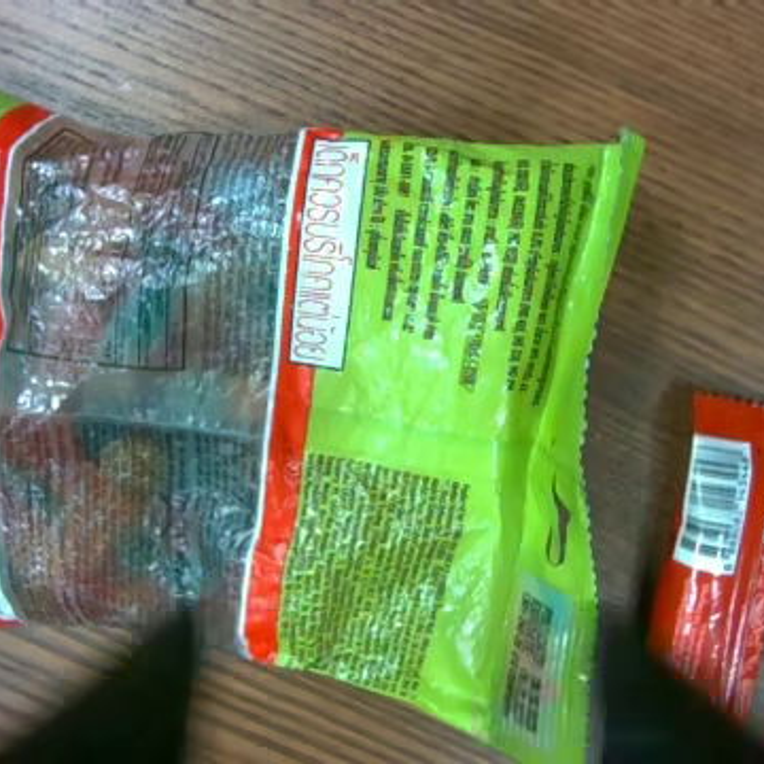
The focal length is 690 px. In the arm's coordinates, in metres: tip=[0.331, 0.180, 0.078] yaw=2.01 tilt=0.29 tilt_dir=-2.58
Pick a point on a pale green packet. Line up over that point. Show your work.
Pale green packet: at (383, 264)
Going straight down, the gripper lands at: (406, 500)
Offset right in the image ~ -0.005 m
Offset up in the image ~ 0.052 m
Image right, in the arm's axes = (cos(yaw), sin(yaw)) = (cos(2.01), sin(2.01)) = (-0.425, 0.905)
Image up, in the arm's axes = (-sin(yaw), cos(yaw)) = (-0.905, -0.425)
Move = offset right * image right + offset up * image up = -0.005 * (-0.425, 0.905) + 0.052 * (-0.905, -0.425) = (-0.045, -0.027) m
New position = tip + move = (0.331, 0.180) + (-0.045, -0.027) = (0.286, 0.153) m
Length of the move = sqrt((-0.045)**2 + (-0.027)**2) = 0.052 m
Already lined up (within 0.02 m)? 0.052 >= 0.02, so no
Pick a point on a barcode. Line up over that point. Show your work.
Barcode: at (722, 457)
Going straight down, the gripper lands at: (406, 500)
Offset right in the image ~ 0.076 m
Offset up in the image ~ 0.007 m
Image right, in the arm's axes = (cos(yaw), sin(yaw)) = (cos(2.01), sin(2.01)) = (-0.425, 0.905)
Image up, in the arm's axes = (-sin(yaw), cos(yaw)) = (-0.905, -0.425)
Move = offset right * image right + offset up * image up = 0.076 * (-0.425, 0.905) + 0.007 * (-0.905, -0.425) = (-0.039, 0.066) m
New position = tip + move = (0.331, 0.180) + (-0.039, 0.066) = (0.292, 0.246) m
Length of the move = sqrt((-0.039)**2 + 0.066**2) = 0.077 m
Already lined up (within 0.02 m)? 0.077 >= 0.02, so no
